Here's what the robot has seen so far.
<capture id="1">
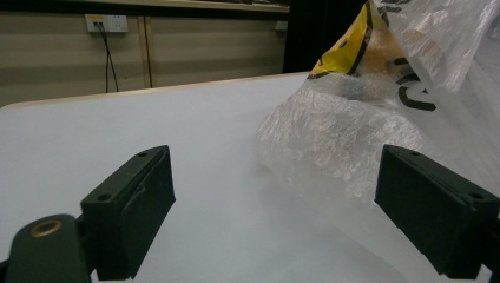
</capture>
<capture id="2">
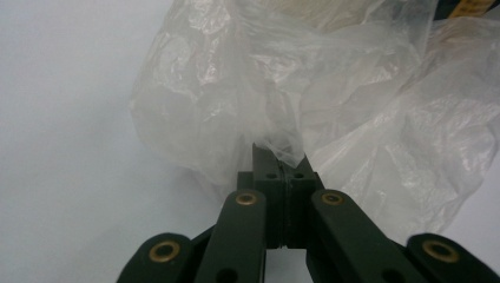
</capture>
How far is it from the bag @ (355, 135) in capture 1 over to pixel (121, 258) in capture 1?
148 mm.
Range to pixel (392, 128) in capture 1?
163 mm.
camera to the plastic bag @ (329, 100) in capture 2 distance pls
143 mm.
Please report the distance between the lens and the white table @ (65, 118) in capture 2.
117 mm.
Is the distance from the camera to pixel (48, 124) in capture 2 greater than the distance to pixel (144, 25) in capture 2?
No.
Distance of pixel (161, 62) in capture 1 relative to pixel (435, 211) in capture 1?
1578 mm.
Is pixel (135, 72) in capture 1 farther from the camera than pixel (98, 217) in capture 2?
Yes.
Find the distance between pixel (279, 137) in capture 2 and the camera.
106 mm.
